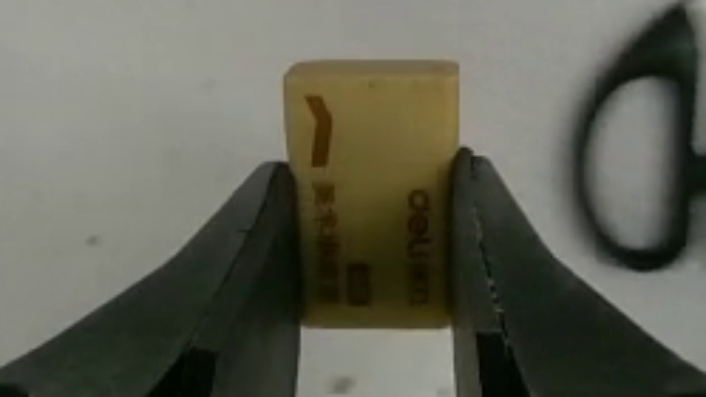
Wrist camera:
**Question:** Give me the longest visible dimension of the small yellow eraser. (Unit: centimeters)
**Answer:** 3.2

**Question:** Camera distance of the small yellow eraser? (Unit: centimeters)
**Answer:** 13.3

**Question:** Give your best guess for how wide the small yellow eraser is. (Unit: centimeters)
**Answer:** 1.8

